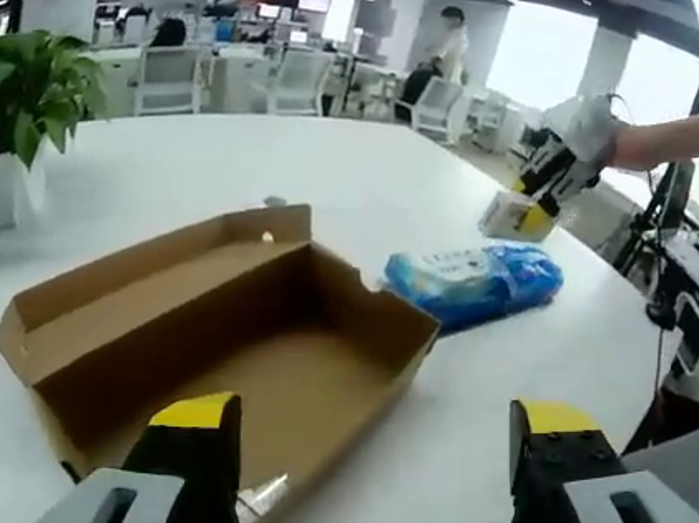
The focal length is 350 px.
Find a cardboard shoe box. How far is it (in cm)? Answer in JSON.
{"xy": [224, 304], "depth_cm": 28.1}
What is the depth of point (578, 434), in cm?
7.8
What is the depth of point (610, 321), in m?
0.514
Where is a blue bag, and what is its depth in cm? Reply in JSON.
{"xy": [479, 284], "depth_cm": 40.4}
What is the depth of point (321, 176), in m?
0.703
